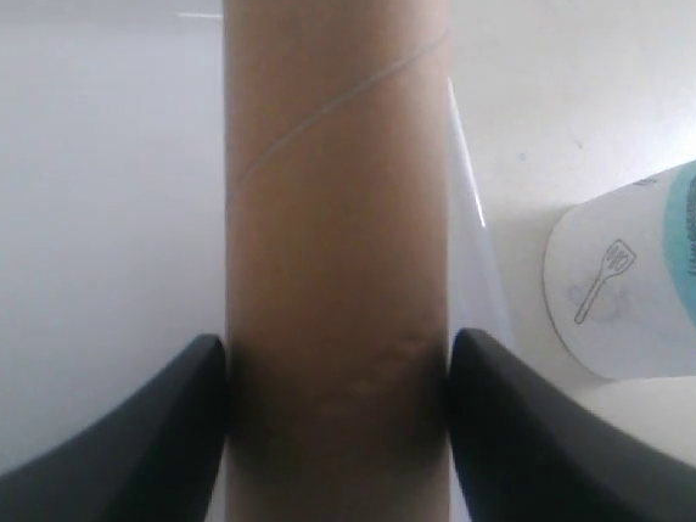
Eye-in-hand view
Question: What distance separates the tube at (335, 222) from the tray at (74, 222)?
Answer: Around 4.2 inches

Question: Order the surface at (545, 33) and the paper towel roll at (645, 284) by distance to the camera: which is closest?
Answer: The paper towel roll at (645, 284)

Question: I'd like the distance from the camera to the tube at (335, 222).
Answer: Around 3.8 inches

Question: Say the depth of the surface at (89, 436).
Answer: Around 3.1 inches

